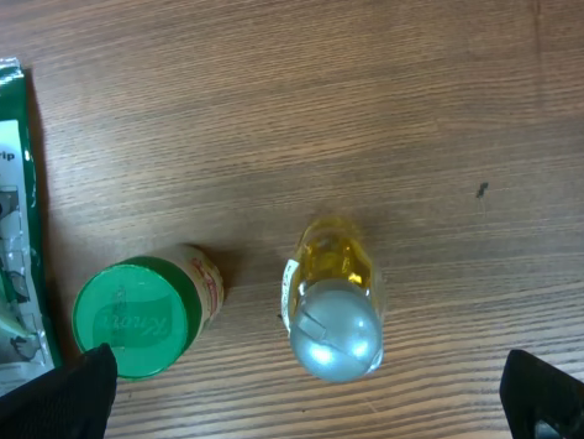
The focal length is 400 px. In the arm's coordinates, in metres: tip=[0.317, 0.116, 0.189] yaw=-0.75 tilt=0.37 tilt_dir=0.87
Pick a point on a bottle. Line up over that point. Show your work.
Bottle: at (332, 285)
Going straight down, the gripper lands at: (310, 321)
Error right in the picture ~ 0.008 m
Error up in the picture ~ 0.010 m
Picture right, in the arm's axes = (cos(yaw), sin(yaw)) = (cos(-0.75), sin(-0.75)) = (0.732, -0.682)
Picture up, in the arm's axes = (-sin(yaw), cos(yaw)) = (0.682, 0.732)
Move = error right * picture right + error up * picture up = 0.008 * (0.732, -0.682) + 0.010 * (0.682, 0.732) = (0.013, 0.002) m
Target = tip + move = (0.317, 0.116) + (0.013, 0.002) = (0.330, 0.118) m
Length of the move = sqrt(0.013**2 + 0.002**2) = 0.013 m
Lined up to begin with (within 0.02 m)? 0.013 < 0.02, so yes
